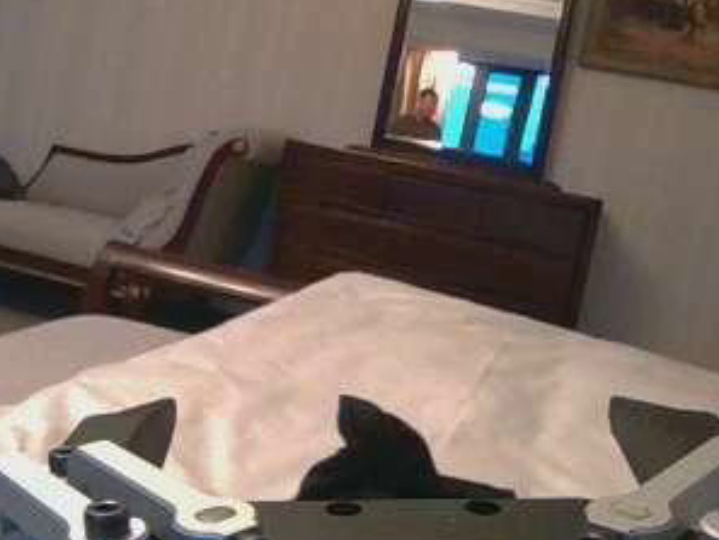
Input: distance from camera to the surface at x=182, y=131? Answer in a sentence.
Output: Along the camera's viewing axis, the surface at x=182, y=131 is 13.3 feet out.
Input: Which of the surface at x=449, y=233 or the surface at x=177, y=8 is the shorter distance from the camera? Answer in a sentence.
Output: The surface at x=449, y=233 and the surface at x=177, y=8 differ in depth, and the closer of them is the surface at x=449, y=233.
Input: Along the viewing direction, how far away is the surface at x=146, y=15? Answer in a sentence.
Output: The camera sees the surface at x=146, y=15 at a depth of 13.2 feet.
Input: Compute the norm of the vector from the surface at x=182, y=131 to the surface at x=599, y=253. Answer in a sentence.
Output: In the real scene, the surface at x=182, y=131 and the surface at x=599, y=253 are separated by 5.9 feet, point to point.
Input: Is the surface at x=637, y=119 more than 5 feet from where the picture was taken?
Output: yes
